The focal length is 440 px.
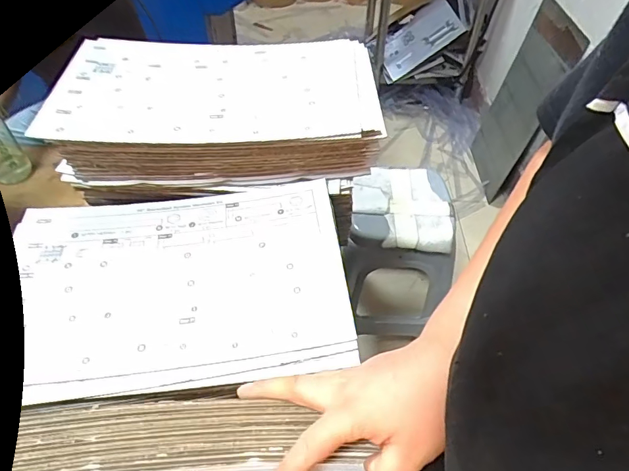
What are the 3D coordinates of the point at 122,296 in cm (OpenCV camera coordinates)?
(-22.0, 7.0, 49.8)

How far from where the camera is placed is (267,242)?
543mm

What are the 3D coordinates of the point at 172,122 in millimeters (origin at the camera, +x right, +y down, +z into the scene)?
(-181, -144, 554)

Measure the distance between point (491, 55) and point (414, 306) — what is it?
1429 mm

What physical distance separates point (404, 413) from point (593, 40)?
154.4 cm

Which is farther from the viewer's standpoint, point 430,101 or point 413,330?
point 430,101

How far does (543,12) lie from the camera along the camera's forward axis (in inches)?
62.46

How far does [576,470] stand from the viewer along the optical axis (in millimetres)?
140

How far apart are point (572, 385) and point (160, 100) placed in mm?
577

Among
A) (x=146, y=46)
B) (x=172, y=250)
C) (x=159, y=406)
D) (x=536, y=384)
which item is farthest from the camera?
(x=146, y=46)

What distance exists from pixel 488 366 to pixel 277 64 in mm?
576

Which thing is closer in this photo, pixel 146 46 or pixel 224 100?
pixel 224 100

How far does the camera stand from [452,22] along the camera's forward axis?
2.113 m

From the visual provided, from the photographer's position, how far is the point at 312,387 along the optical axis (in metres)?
0.324

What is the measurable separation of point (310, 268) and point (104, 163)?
12.14 inches

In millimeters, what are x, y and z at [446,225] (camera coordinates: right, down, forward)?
(340, -26, 1123)

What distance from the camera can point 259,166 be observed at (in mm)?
593

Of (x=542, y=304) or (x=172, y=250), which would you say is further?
(x=172, y=250)

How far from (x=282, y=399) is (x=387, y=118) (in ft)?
7.234

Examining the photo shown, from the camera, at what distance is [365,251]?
1.107 meters

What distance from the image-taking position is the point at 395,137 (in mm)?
2259

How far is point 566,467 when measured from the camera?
14.2 cm

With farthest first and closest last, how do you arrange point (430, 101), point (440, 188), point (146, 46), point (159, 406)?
point (430, 101) → point (440, 188) → point (146, 46) → point (159, 406)
